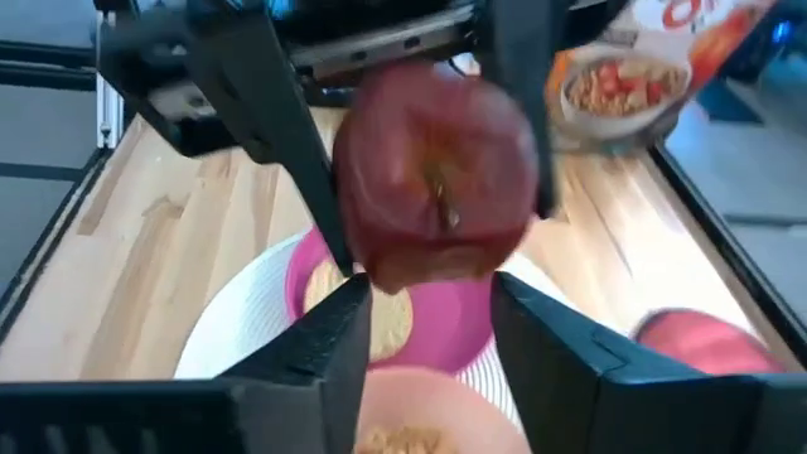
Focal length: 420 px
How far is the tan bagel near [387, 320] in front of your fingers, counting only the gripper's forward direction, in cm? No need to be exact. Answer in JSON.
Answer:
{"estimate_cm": 21}
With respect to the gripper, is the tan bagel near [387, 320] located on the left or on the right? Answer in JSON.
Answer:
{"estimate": "left"}
